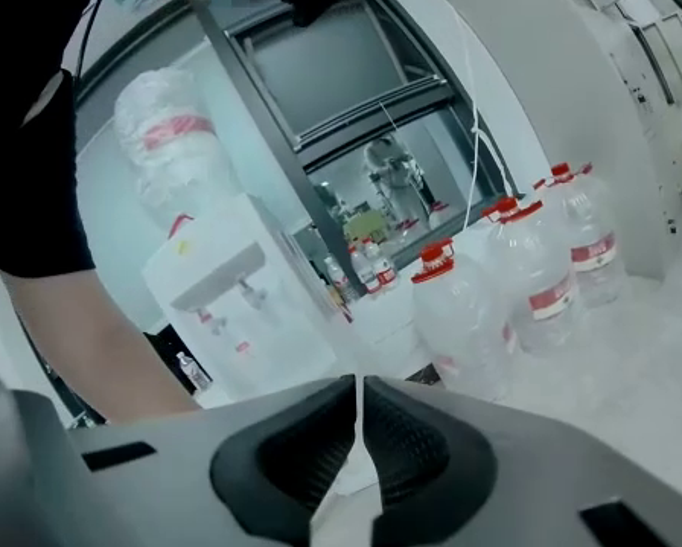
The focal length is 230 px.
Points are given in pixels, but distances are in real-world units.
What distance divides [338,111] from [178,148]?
92.6cm

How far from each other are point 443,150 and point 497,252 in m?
1.085

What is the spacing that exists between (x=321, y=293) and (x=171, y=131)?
56.3 centimetres

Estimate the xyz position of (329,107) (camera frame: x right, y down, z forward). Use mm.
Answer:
(-73, -883, 1048)

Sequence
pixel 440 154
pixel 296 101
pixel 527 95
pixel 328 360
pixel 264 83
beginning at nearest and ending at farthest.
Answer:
pixel 328 360 → pixel 527 95 → pixel 264 83 → pixel 296 101 → pixel 440 154

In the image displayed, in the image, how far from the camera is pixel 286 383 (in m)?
0.514

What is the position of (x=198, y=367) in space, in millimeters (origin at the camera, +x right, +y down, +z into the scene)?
(-734, 488, 1046)

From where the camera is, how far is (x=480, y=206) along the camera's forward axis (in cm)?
113.2

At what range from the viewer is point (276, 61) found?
3.145 feet

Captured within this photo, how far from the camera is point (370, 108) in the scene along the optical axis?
3.054 feet

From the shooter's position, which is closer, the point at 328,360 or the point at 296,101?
the point at 328,360

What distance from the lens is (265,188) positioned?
1.033 m

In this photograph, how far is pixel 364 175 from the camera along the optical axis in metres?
1.340

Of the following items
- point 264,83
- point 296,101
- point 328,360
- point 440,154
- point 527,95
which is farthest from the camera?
point 440,154

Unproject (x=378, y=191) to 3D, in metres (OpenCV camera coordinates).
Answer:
(0.240, -0.535, 1.413)

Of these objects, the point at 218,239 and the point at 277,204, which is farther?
the point at 277,204

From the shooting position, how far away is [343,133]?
95.9 centimetres

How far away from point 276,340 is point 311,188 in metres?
0.701

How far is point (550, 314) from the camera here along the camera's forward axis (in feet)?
1.766

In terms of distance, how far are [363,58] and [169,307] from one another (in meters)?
1.507

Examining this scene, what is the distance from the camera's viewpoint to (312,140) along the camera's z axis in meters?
0.955

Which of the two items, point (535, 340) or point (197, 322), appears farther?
point (535, 340)

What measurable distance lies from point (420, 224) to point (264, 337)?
4.664 feet
